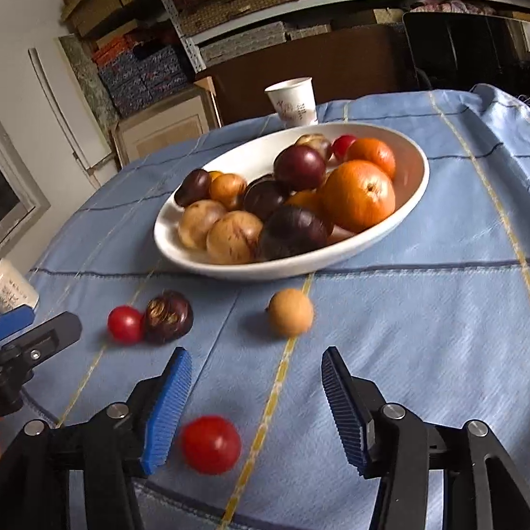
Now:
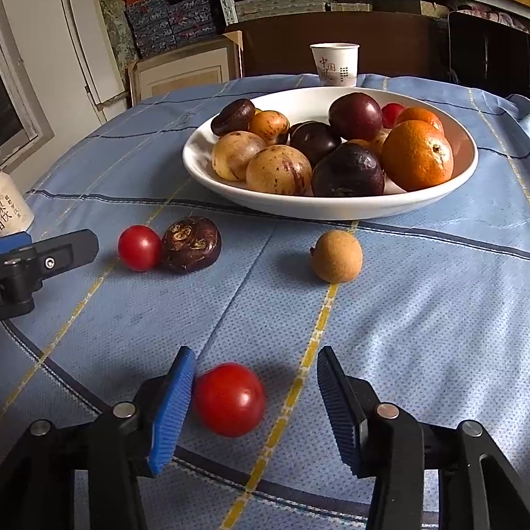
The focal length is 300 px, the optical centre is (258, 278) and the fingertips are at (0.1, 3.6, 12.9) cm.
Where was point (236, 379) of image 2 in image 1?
[212, 427]
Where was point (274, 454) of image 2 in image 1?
[245, 491]
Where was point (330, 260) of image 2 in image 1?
[279, 320]
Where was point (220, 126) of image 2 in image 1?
[183, 198]
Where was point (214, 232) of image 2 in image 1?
[185, 305]
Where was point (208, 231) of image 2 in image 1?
[179, 305]
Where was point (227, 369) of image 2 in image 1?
[204, 419]
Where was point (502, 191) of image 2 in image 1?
[464, 200]
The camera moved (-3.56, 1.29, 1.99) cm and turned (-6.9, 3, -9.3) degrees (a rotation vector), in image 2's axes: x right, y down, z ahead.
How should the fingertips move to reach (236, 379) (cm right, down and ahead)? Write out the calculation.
Match in image 1: (212, 427)
Lens distortion: too large to triangulate
Depth ≈ 10.9 cm
Right of the camera ≈ -0.8 cm
Down from the camera ≈ 3.9 cm
From the fingertips = (right, down, depth) - fingertips = (-0.8, 3.9, 10.9) - (0.1, 3.6, 12.9) = (-0.9, 0.3, -2.0) cm
If I closed now, would that point be between the fingertips? yes
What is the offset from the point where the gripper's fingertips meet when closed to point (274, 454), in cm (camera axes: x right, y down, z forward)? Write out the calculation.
Match in image 1: (245, 491)
Lens distortion: too large to triangulate
Depth ≈ 11.0 cm
Right of the camera ≈ 0.7 cm
Down from the camera ≈ 7.4 cm
From the fingertips = (right, down, depth) - fingertips = (0.7, 7.4, 11.0) - (0.1, 3.6, 12.9) = (0.6, 3.8, -1.9) cm
If I closed now, would that point be between the fingertips? no
